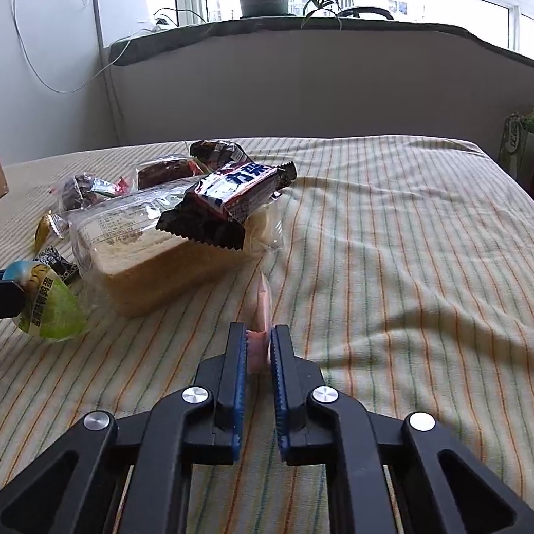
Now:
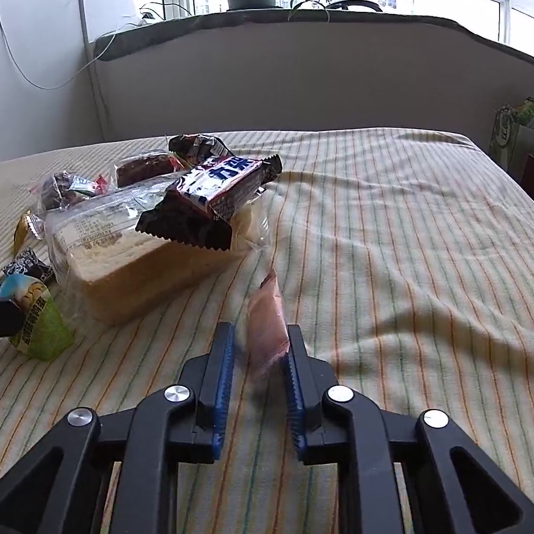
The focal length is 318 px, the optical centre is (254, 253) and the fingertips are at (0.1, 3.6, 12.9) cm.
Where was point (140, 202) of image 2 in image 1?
[161, 202]
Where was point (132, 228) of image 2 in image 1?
[152, 227]
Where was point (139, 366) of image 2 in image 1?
[162, 356]
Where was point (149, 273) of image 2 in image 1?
[168, 269]
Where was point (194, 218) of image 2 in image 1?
[210, 220]
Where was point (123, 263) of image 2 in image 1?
[143, 259]
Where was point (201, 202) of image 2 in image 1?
[217, 204]
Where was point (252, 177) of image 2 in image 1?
[267, 182]
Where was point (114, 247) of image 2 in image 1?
[135, 244]
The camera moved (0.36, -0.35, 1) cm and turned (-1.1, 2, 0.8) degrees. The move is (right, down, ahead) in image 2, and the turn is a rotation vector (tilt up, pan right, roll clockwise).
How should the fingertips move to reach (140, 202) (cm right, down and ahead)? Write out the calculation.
In image 1: (161, 202)
Lens distortion: too large to triangulate
Estimated depth ≈ 15.7 cm
Right of the camera ≈ -6.0 cm
Down from the camera ≈ -2.7 cm
Offset = (right, down, depth) − fingertips = (-6.0, -2.7, 15.7) − (0.1, 3.6, 12.9) = (-6.1, -6.3, 2.8) cm
Between the fingers? no
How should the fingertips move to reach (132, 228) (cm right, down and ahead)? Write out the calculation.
In image 1: (152, 227)
Lens distortion: too large to triangulate
Estimated depth ≈ 14.1 cm
Right of the camera ≈ -5.7 cm
Down from the camera ≈ -1.1 cm
Offset = (right, down, depth) − fingertips = (-5.7, -1.1, 14.1) − (0.1, 3.6, 12.9) = (-5.8, -4.7, 1.2) cm
Between the fingers? no
